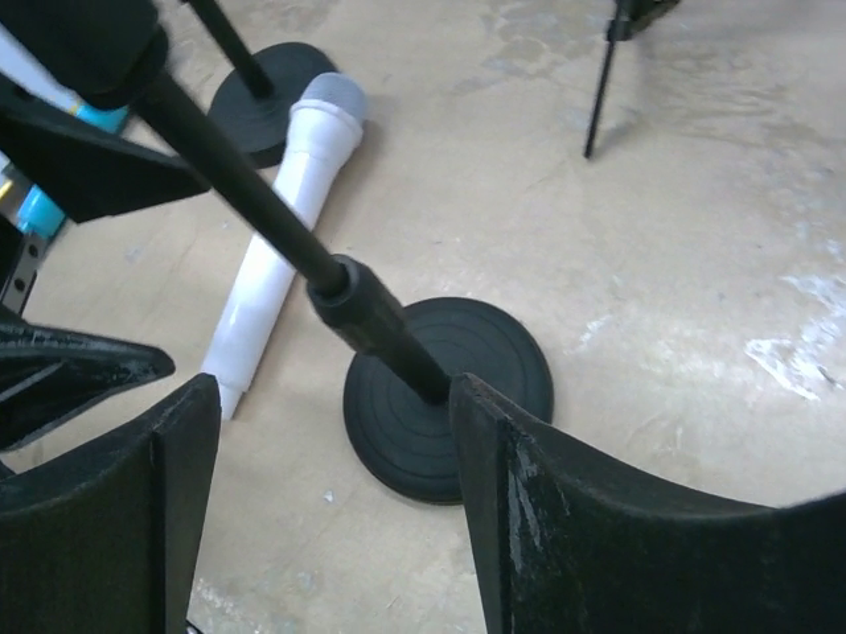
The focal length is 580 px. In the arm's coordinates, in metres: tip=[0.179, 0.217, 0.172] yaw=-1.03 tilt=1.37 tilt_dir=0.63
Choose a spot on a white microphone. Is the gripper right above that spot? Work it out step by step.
White microphone: at (328, 111)
Spot straight below the gripper: (472, 489)
Gap right in the picture ≈ -0.053 m
Gap up in the picture ≈ 0.226 m
Picture right, in the arm's axes = (cos(yaw), sin(yaw)) = (cos(-1.03), sin(-1.03)) = (0.515, -0.857)
Picture up, in the arm's axes = (-sin(yaw), cos(yaw)) = (0.857, 0.515)
Move = gap right · picture right + gap up · picture up = -0.053 · (0.515, -0.857) + 0.226 · (0.857, 0.515) = (0.166, 0.162) m
Target = tip + move = (0.179, 0.217) + (0.166, 0.162) = (0.345, 0.379) m
Length of the move = √(0.166² + 0.162²) = 0.232 m
Lined up (within 0.02 m)? 0.232 ≥ 0.02, so no
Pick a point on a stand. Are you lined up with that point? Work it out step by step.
Stand: at (270, 78)
Spot straight below the gripper: (472, 489)
Gap right in the picture ≈ -0.111 m
Gap up in the picture ≈ 0.302 m
Picture right, in the arm's axes = (cos(yaw), sin(yaw)) = (cos(-1.03), sin(-1.03)) = (0.515, -0.857)
Picture up, in the arm's axes = (-sin(yaw), cos(yaw)) = (0.857, 0.515)
Move = gap right · picture right + gap up · picture up = -0.111 · (0.515, -0.857) + 0.302 · (0.857, 0.515) = (0.202, 0.251) m
Target = tip + move = (0.179, 0.217) + (0.202, 0.251) = (0.381, 0.468) m
Length of the move = √(0.202² + 0.251²) = 0.322 m
Lined up (within 0.02 m)? 0.322 ≥ 0.02, so no
